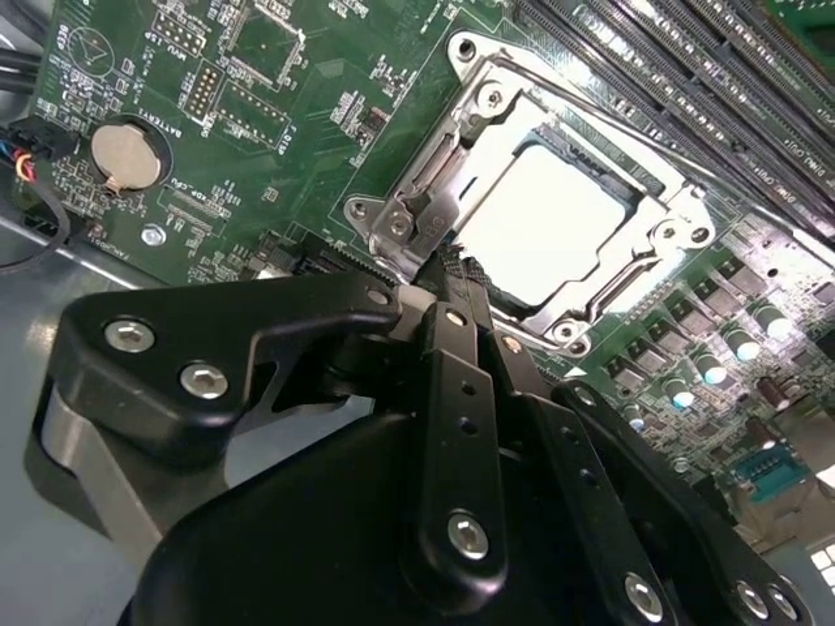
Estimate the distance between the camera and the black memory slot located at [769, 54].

13.3 centimetres.

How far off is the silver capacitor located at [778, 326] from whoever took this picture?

17.3 centimetres.

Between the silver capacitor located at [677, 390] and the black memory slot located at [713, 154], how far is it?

8.8 centimetres.

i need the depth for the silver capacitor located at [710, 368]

18.5 centimetres.

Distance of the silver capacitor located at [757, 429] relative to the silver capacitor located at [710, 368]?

4.4 centimetres.

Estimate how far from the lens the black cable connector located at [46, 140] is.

14.4 centimetres.

